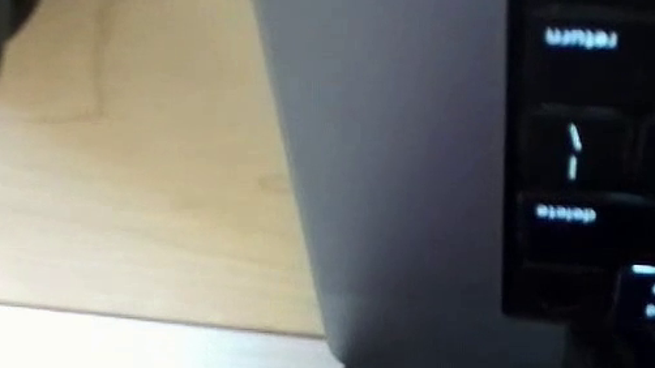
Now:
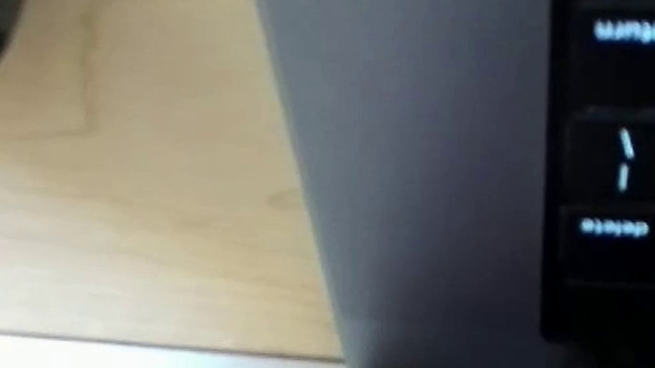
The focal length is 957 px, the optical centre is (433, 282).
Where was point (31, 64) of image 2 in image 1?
[50, 53]
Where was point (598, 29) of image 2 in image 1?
[548, 35]
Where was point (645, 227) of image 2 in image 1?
[592, 214]
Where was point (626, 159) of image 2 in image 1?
[575, 151]
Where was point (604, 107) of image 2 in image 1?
[556, 105]
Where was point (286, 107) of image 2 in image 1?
[276, 97]
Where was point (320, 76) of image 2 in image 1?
[307, 70]
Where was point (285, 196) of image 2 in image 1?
[274, 180]
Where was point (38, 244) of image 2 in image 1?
[47, 220]
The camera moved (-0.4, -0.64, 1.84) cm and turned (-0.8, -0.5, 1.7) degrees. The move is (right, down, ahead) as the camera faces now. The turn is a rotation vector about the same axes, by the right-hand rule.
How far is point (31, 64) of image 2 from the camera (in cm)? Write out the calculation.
Match in image 1: (50, 53)
Lens distortion: small
Corrected for the turn = (50, 53) rotated by (0.8, 0.5, -1.7) degrees = (52, 51)
Shift in x = 52 - 31 = 21 px
Pixels from centre = 52 - 433 = -381 px
Depth = (focal length × move right - pixels from centre × move ahead) / shift = (957 × (-0.4) - (-381) × 1.84) / 21 = (-382.8 - (-701.04)) / 21 = 318.24 / 21 = 15.2 cm
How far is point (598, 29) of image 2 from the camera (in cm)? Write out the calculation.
Match in image 1: (548, 35)
Lens distortion: small
Corrected for the turn = (548, 35) rotated by (0.8, 0.5, -1.7) degrees = (549, 17)
Shift in x = 549 - 598 = -49 px
Pixels from centre = 549 - 433 = 116 px
Depth = (focal length × move right - pixels from centre × move ahead) / shift = (957 × (-0.4) - 116 × 1.84) / (-49) = (-382.8 - 213.44) / (-49) = -596.24 / (-49) = 12.2 cm
